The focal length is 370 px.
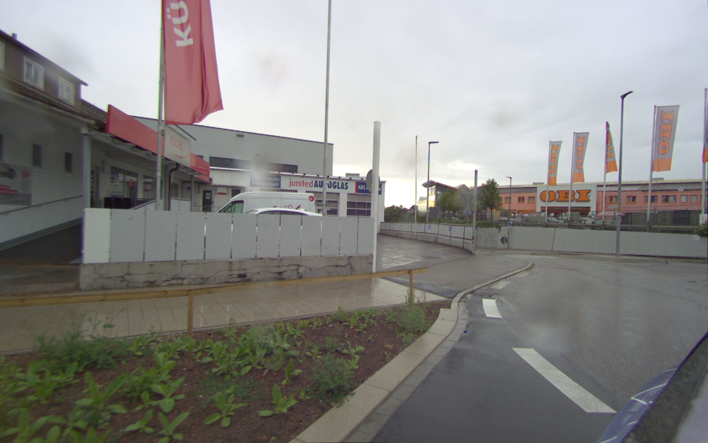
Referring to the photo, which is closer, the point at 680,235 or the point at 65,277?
the point at 65,277

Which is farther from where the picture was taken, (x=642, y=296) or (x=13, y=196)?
(x=13, y=196)

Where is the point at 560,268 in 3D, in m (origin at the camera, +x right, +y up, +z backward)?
(7.62, -1.77, -13.20)

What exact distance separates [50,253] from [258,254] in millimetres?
5556

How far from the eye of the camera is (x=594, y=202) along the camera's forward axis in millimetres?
65721

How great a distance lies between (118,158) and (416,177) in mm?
18297

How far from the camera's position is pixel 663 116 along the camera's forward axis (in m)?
25.8

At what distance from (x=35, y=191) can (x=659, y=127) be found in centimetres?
3504

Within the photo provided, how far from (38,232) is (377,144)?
10.0 metres

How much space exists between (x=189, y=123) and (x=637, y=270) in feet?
48.9

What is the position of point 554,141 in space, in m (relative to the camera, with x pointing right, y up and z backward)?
(20.83, 7.41, -37.18)

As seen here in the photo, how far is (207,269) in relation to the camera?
23.5ft

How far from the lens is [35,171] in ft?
34.1

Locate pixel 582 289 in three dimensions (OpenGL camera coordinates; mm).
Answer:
(5466, -1630, -8576)

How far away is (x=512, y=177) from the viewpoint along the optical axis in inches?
1659

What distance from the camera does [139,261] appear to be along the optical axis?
21.6 ft

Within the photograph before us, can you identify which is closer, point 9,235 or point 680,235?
point 9,235

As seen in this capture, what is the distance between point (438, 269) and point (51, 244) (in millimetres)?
10793

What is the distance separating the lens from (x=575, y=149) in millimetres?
34033

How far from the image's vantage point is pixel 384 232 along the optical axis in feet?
109

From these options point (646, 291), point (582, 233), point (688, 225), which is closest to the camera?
point (646, 291)

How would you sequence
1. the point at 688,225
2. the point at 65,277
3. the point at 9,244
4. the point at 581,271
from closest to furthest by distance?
the point at 65,277 < the point at 9,244 < the point at 581,271 < the point at 688,225

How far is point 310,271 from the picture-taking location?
27.4ft
